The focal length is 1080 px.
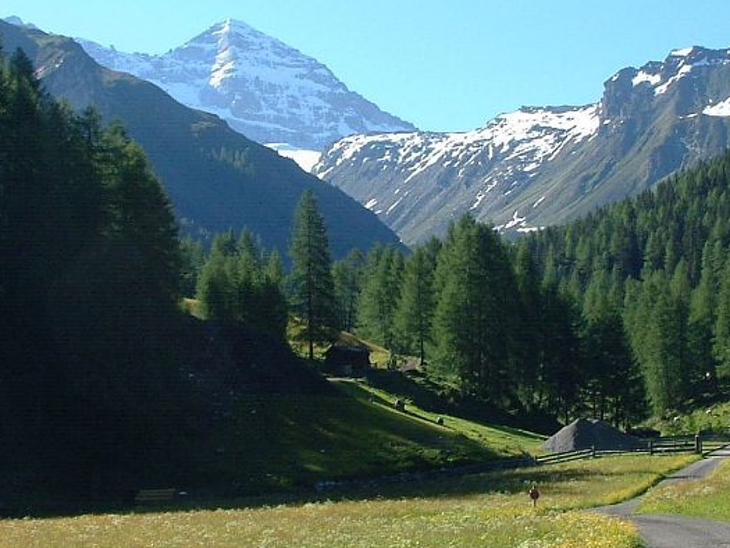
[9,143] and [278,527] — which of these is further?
[9,143]

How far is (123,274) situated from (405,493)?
25.5 metres

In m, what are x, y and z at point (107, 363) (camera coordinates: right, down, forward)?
(-17.23, 6.05, 74.98)

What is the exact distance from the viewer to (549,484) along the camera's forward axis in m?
66.9

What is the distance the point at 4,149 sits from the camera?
255ft

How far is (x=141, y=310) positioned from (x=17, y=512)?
55.3 feet

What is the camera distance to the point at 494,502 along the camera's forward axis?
187 ft

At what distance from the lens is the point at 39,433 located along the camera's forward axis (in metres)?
74.6

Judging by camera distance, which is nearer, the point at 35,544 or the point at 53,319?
the point at 35,544

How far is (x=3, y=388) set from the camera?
7453 centimetres

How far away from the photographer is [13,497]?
69696mm

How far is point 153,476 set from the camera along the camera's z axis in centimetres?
7512

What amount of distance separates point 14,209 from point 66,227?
3.61 metres

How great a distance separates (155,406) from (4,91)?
83.0 ft

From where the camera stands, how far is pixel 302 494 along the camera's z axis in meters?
70.4

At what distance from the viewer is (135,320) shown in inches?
3041

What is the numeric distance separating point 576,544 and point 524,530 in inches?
321

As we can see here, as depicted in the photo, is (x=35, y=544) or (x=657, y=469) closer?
(x=35, y=544)

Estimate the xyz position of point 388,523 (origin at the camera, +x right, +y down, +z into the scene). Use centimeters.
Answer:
(105, 1037, 4518)

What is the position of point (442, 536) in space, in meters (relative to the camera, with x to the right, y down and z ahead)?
(2.83, 9.35, 38.63)

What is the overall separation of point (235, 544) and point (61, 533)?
10.2 m
